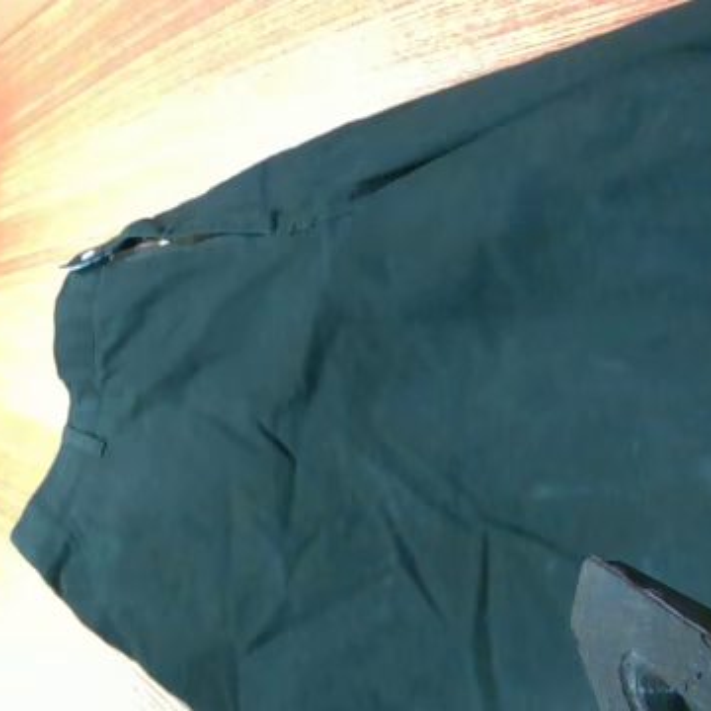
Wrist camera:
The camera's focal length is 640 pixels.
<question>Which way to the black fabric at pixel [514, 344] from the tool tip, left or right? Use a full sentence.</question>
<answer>To grasp the black fabric at pixel [514, 344], the jaws have to slide right.</answer>
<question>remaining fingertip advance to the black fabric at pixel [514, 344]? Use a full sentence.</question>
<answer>Along the tool axis, the black fabric at pixel [514, 344] sits beyond the tool tip by 141 millimeters.</answer>
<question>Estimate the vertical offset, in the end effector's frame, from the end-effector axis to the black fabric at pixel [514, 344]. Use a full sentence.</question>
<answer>The up/down offset of the black fabric at pixel [514, 344] from the tool axis, in the gripper frame, is 22 millimeters down.</answer>
